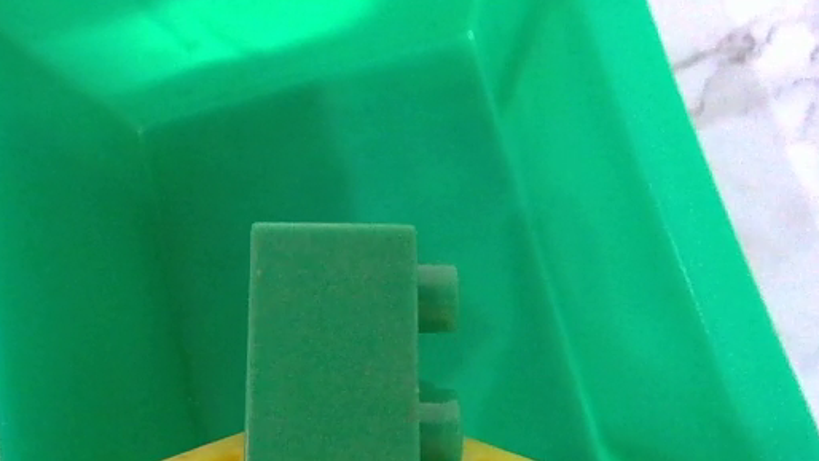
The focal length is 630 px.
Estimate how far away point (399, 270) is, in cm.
7.0
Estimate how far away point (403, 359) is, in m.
0.07
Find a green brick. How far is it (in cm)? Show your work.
Location: (329, 382)
Opposite edges: (246, 413), (459, 413)
Size in pixels = 459 − 246 = 213 px
Real size ≈ 2.5 cm
Distance from the camera = focal length × real size / size in pixels = 630 × 2.5 / 213 = 7.4 cm
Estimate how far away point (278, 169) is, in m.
0.18
